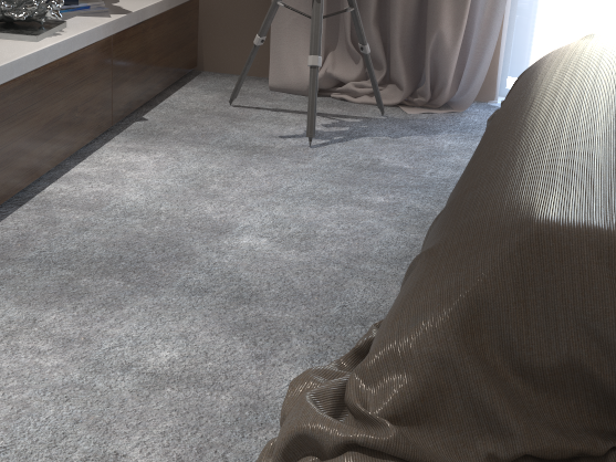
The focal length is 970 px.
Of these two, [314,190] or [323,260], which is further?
[314,190]

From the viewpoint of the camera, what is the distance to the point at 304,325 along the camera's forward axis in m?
2.12

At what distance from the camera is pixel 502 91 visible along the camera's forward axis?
4.29m

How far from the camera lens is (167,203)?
2782mm

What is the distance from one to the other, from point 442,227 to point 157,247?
1244 millimetres

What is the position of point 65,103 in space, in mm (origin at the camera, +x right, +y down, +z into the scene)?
(-728, -387, 2986)

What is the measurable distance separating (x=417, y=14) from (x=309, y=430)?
317 cm

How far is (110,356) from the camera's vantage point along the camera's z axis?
194 cm

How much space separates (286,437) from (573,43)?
1764mm

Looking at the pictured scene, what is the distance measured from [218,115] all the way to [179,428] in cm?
218

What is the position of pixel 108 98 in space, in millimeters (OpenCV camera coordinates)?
(-675, -452, 3360)

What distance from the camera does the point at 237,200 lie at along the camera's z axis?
2.85 metres

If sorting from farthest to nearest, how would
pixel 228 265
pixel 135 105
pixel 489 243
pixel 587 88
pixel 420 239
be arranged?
pixel 135 105 > pixel 420 239 > pixel 228 265 > pixel 587 88 > pixel 489 243

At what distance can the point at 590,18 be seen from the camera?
4.07 m

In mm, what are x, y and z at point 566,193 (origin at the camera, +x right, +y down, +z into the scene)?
(340, -48, 1256)

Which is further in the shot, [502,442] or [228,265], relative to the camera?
[228,265]

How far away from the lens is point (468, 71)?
4125 millimetres

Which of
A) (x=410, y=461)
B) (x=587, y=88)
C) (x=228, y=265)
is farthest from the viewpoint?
(x=228, y=265)

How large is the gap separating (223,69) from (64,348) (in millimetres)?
2693

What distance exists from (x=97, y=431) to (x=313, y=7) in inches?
83.0

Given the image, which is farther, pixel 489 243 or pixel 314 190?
pixel 314 190

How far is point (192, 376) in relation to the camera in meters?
1.89

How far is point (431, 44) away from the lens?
3968mm
